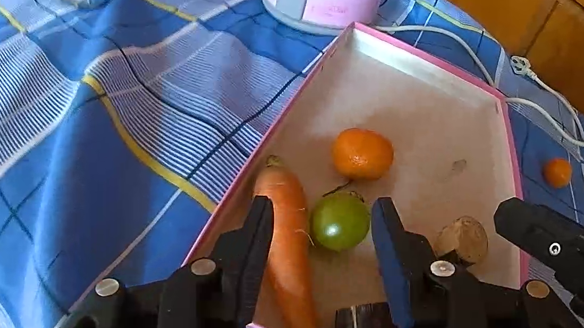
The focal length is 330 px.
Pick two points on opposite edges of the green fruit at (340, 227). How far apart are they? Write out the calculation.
Physical size ≈ 3.4 cm
Edge pixels: (340, 190), (340, 252)
Size in the image = 252 - 190 = 62 px
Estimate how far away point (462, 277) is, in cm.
7.2
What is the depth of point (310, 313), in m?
0.133
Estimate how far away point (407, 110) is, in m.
0.297
